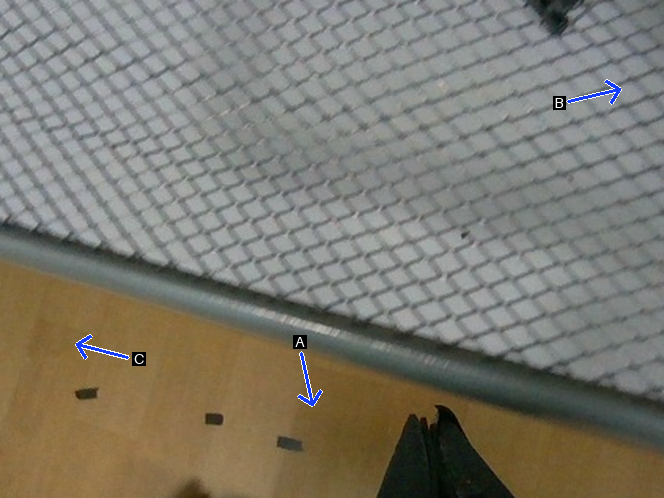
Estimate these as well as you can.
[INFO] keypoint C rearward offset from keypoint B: 35.7 inches.
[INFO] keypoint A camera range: 37.5 inches.
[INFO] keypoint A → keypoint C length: 16.4 inches.
